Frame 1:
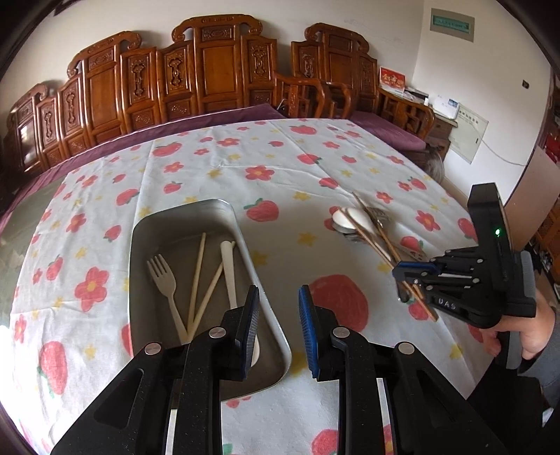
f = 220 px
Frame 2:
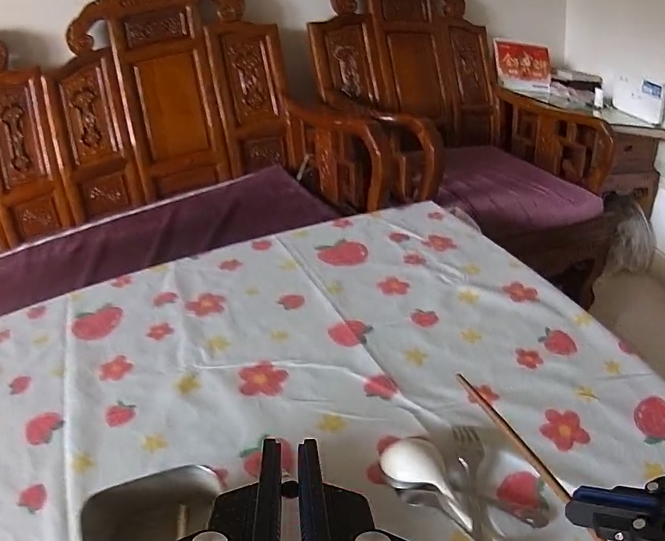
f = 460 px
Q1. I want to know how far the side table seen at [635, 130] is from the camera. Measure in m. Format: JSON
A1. {"estimate_m": 1.327}

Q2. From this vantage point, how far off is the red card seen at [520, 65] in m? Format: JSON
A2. {"estimate_m": 1.576}

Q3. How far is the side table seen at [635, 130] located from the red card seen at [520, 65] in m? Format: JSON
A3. {"estimate_m": 0.508}

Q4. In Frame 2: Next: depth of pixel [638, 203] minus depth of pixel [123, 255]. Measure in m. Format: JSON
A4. {"estimate_m": 0.561}

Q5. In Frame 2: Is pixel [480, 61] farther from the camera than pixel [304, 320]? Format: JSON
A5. {"estimate": true}

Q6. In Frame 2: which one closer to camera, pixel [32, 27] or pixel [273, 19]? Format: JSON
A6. {"estimate": "pixel [32, 27]"}

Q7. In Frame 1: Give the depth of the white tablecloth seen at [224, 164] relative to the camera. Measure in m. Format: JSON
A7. {"estimate_m": 0.402}

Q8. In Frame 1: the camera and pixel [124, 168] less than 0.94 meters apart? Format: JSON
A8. {"estimate": true}

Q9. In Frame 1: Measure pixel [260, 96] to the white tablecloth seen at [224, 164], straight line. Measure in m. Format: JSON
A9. {"estimate_m": 0.952}

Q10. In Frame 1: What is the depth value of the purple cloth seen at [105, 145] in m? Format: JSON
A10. {"estimate_m": 0.781}

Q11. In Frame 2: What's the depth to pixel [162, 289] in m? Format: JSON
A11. {"estimate_m": 0.644}

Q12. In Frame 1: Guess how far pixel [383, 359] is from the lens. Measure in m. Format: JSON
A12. {"estimate_m": 0.063}

